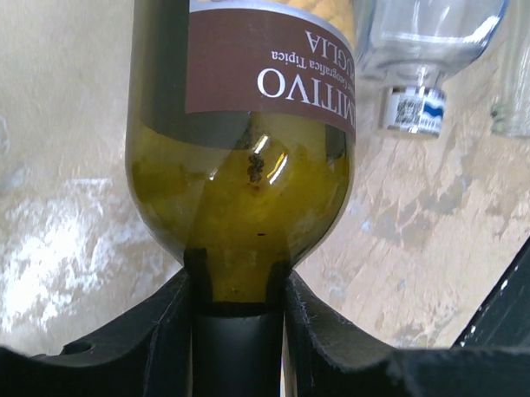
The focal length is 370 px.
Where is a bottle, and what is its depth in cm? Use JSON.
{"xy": [242, 129], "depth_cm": 9.0}
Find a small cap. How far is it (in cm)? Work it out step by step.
Pixel: (414, 107)
Edges: (384, 105), (443, 113)
Apparent size = √((443 - 384)² + (113 - 105)²) = 60 px
True size ≈ 2.9 cm
Distance from the camera = focal length × true size / apparent size = 370 × 2.9 / 60 = 17.9 cm
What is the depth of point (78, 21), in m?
0.195
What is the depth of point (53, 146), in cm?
20.0
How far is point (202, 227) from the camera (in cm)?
9.9
